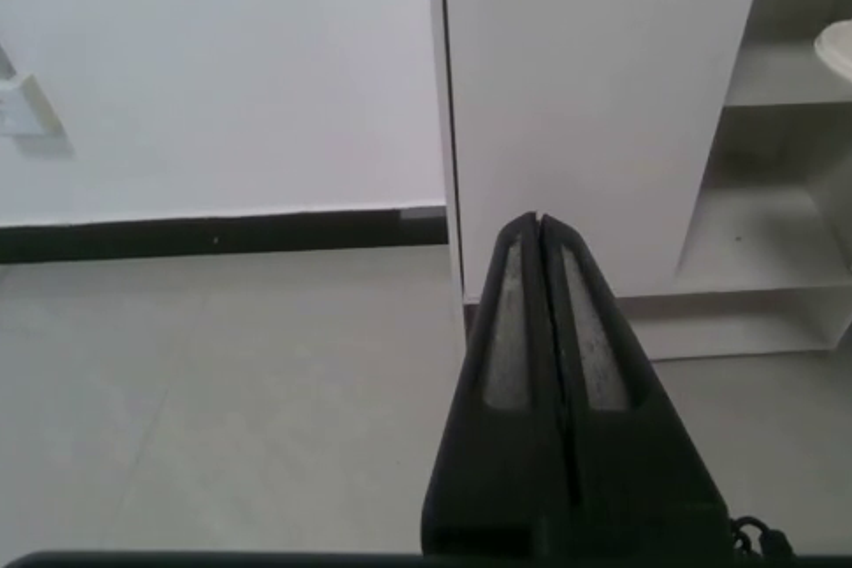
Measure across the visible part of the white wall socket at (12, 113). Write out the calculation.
Physical span ≈ 5.6 cm
Edges: (7, 82), (16, 134)
Span in pixels = √((16 - 7)² + (134 - 82)²) = 53 px
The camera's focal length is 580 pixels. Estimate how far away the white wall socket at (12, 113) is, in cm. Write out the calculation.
Distance = focal length · physical span / span in pixels = 580 · 5.6 / 53 = 61.3 cm
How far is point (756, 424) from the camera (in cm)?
57.0
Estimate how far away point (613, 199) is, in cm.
45.9
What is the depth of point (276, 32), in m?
0.57
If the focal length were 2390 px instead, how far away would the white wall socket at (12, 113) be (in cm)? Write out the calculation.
Distance = focal length · physical span / span in pixels = 2390 · 5.6 / 53 = 252.5 cm
